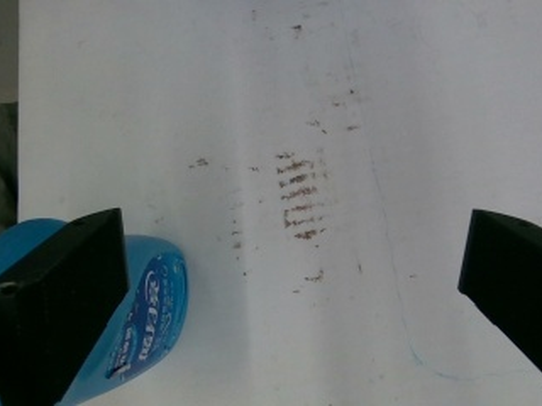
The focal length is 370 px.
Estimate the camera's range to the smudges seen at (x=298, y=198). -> It's about 11.6 inches away.
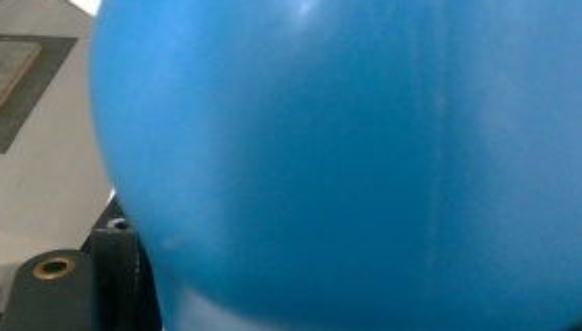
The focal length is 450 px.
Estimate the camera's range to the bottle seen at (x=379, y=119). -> It's about 1.9 inches away.
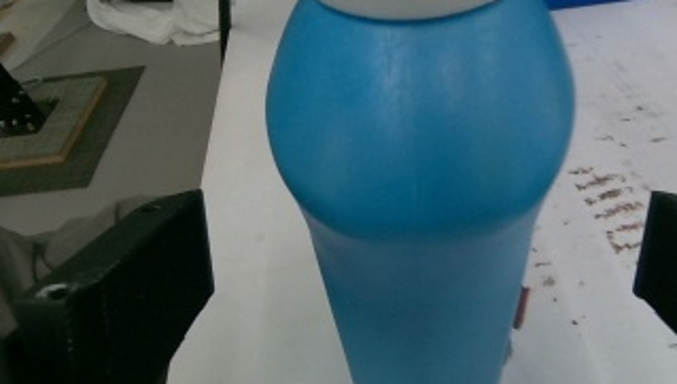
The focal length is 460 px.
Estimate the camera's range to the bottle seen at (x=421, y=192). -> It's about 2.5 inches away.
